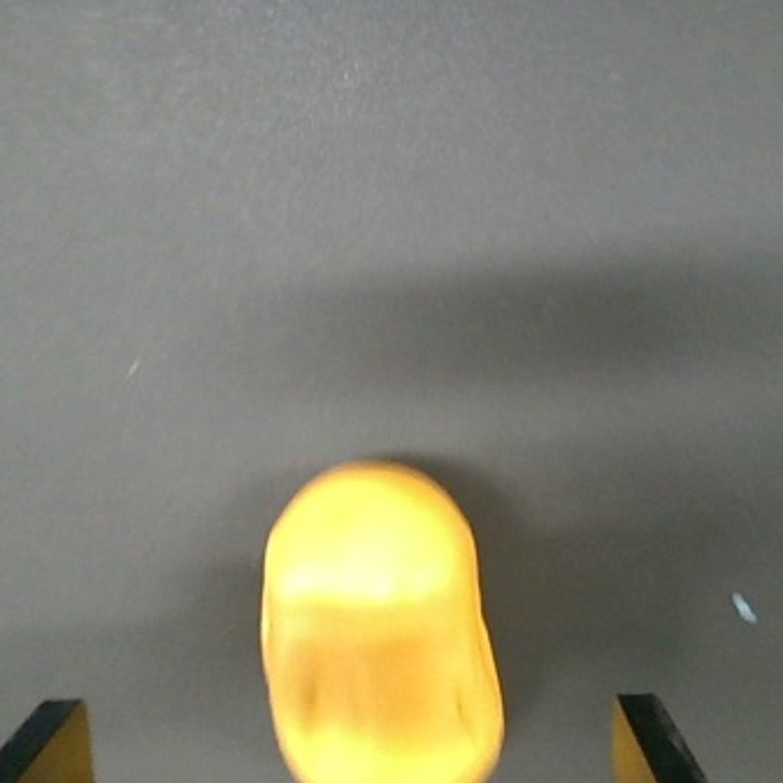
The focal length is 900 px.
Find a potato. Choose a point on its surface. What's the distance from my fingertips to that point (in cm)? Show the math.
Where the fingertips would meet: pixel (355, 757), depth ≈ 16.4 cm
Potato: pixel (379, 644), depth ≈ 20.6 cm
Ahead = object depth - fingertip depth = 20.6 - 16.4 = 4.2 cm
Right of the fingertips ≈ 0.3 cm
Down from the fingertips ≈ -1.0 cm
Total distance = √(ahead² + right² + down²) = √(4.2² + 0.3² + (-1.0)²) = 4.3 cm
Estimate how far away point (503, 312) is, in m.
0.232
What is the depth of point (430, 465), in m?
0.242
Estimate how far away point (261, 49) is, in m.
0.217
